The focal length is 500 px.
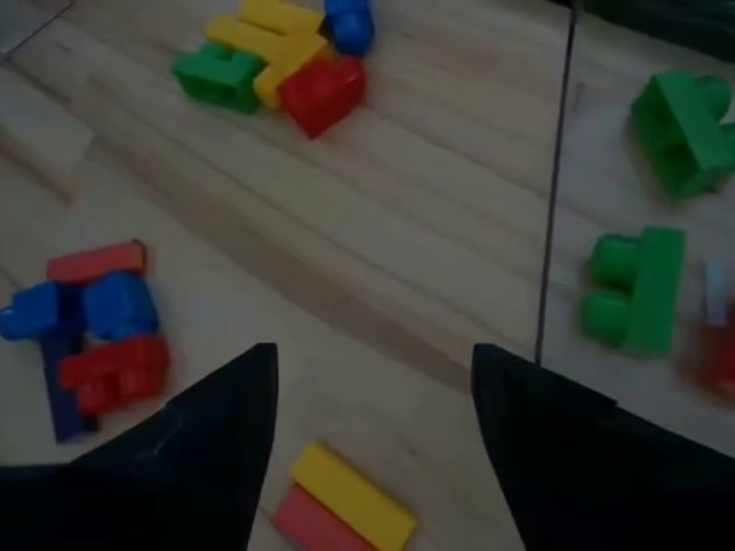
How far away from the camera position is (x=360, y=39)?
0.355 metres

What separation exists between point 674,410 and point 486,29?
276 mm

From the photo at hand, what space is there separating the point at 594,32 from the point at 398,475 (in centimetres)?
31.7

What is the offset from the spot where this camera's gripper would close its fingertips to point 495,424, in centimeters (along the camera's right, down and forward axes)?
(2.2, 1.0, -1.1)

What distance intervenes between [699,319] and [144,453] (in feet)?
1.014

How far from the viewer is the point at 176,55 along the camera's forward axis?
412mm

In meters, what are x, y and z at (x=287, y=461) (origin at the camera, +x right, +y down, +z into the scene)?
(-0.050, 0.115, 0.303)

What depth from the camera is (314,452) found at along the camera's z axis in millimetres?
288

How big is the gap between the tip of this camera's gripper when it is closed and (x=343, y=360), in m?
0.209

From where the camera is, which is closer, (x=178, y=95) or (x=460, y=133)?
(x=460, y=133)

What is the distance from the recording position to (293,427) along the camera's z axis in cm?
30.8

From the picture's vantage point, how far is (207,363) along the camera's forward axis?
33.0 cm

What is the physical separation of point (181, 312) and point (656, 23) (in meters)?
0.370

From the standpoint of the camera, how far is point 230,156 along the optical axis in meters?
0.374

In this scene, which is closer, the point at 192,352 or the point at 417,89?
the point at 192,352

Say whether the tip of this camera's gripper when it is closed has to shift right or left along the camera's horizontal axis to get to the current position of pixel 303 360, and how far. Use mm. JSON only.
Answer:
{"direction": "left", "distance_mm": 44}

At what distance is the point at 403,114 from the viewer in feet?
1.171

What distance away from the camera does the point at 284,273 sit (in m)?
0.339

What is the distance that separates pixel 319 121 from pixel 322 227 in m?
0.076

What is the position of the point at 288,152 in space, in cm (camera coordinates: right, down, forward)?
(-5.9, -9.1, 36.5)

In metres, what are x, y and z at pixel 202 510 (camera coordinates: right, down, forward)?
(-0.021, 0.029, 0.060)

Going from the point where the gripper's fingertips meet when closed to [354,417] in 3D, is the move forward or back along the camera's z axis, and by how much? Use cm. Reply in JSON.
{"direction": "forward", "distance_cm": 19.4}

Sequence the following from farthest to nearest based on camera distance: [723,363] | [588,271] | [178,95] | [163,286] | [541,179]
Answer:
[178,95] > [163,286] > [541,179] > [588,271] > [723,363]

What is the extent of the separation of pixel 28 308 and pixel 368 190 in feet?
0.825

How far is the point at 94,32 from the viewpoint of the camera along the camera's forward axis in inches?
17.32

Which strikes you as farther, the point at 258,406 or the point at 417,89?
the point at 417,89

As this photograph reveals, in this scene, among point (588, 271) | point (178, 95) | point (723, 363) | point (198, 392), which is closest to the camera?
point (198, 392)
